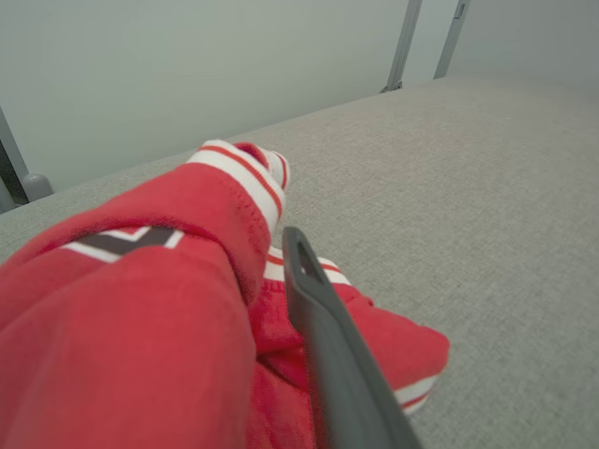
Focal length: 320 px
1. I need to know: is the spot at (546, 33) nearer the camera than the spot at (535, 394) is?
No
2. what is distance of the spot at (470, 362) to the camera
17.7 cm
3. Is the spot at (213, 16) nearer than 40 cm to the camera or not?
No
